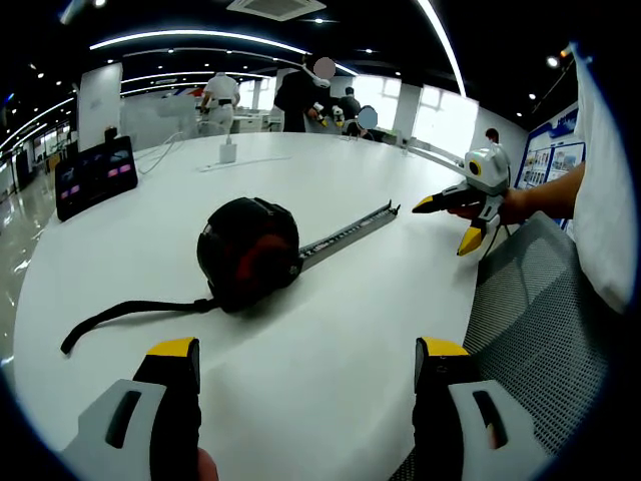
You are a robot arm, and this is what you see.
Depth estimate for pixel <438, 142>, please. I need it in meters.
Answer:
Its depth is about 3.974 meters.
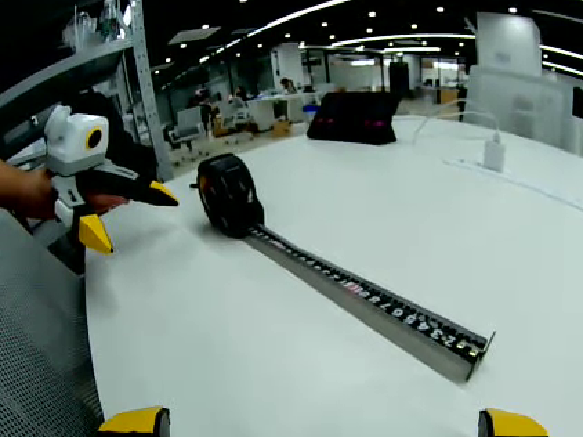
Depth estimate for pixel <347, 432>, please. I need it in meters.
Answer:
Its depth is about 0.110 meters.
